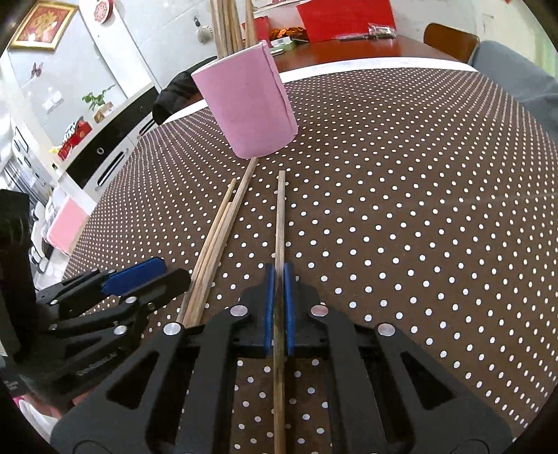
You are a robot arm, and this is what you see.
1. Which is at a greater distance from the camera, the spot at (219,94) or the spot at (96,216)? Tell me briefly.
The spot at (96,216) sits farther back.
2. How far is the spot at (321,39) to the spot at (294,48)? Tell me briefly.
approx 6.4 in
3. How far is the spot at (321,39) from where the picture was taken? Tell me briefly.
It's roughly 27.9 in from the lens.
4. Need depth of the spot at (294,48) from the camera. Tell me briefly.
Roughly 27.0 in from the viewpoint.
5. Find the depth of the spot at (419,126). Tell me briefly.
Maybe 6.6 in.
